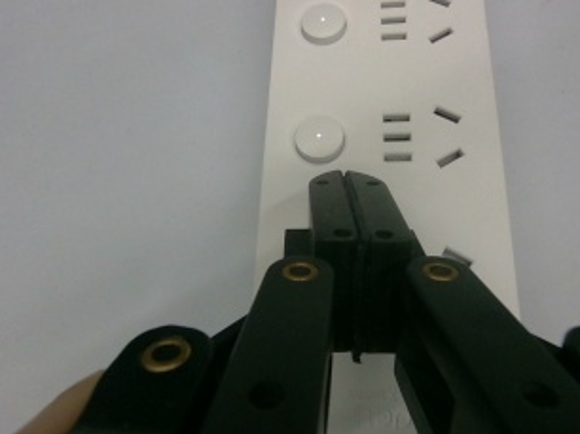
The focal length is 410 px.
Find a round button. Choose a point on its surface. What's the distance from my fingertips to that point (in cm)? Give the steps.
Where the fingertips would meet: at (351, 234), depth ≈ 11.2 cm
Round button: at (325, 23), depth ≈ 13.6 cm
Ahead = object depth - fingertip depth = 13.6 - 11.2 = 2.4 cm
Right of the fingertips ≈ -0.6 cm
Down from the fingertips ≈ -7.0 cm
Straight-line distance = √(ahead² + right² + down²) = √(2.4² + (-0.6)² + (-7.0)²) = 7.4 cm
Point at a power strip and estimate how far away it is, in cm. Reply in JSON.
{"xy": [383, 105], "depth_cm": 12.5}
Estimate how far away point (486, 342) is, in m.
0.06
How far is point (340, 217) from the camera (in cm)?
8.7
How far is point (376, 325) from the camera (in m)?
0.08
